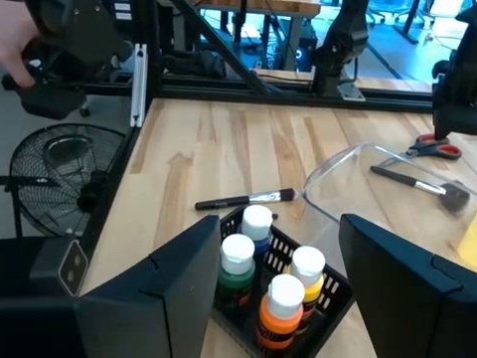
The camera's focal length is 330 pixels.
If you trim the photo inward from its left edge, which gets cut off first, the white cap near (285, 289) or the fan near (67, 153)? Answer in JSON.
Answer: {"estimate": "the fan"}
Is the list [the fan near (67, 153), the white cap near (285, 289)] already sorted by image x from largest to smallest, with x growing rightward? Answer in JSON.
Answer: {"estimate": "no"}
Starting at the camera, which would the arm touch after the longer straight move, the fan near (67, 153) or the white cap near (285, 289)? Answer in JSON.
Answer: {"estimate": "the fan"}
